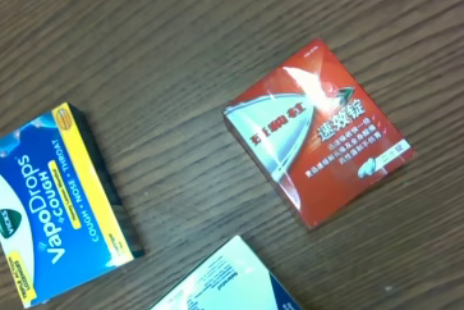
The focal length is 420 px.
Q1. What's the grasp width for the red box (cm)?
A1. Approximately 7.0 cm.

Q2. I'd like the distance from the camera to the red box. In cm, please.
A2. Approximately 23.6 cm.

